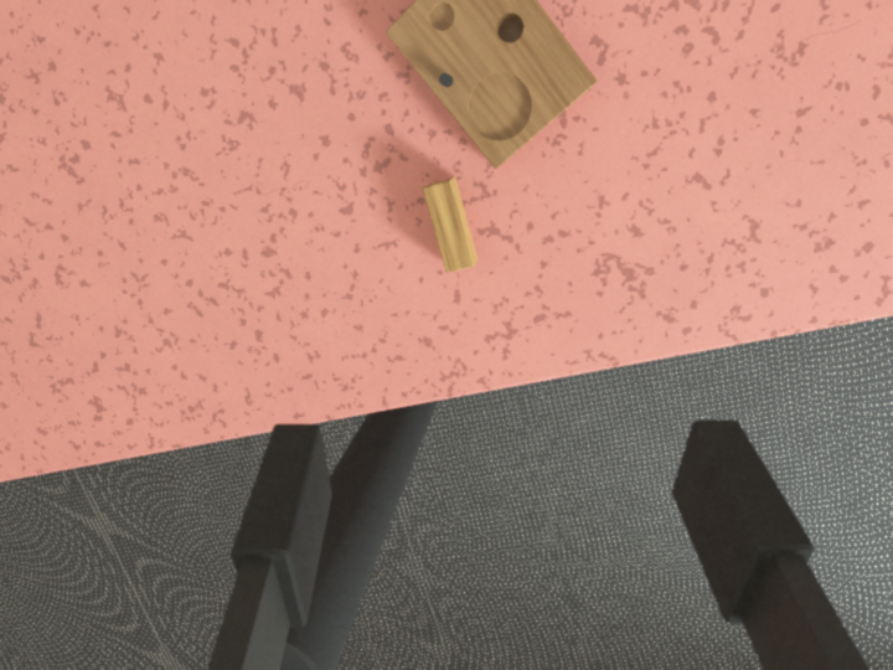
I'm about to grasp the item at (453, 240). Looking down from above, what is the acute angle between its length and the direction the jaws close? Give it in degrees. 75
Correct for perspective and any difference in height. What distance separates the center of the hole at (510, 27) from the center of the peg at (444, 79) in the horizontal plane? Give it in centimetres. 4.0
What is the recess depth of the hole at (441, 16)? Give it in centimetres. 0.3
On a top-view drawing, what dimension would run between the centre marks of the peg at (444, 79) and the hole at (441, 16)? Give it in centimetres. 3.1
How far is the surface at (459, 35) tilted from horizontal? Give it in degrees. 0
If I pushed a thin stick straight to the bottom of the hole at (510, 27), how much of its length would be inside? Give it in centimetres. 1.3
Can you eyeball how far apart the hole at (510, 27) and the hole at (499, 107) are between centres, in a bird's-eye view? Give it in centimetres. 3.8
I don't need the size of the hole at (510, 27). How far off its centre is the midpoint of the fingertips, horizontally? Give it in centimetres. 10.5
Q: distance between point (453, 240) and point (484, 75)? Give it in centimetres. 8.8
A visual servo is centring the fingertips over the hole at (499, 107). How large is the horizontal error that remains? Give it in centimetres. 6.9
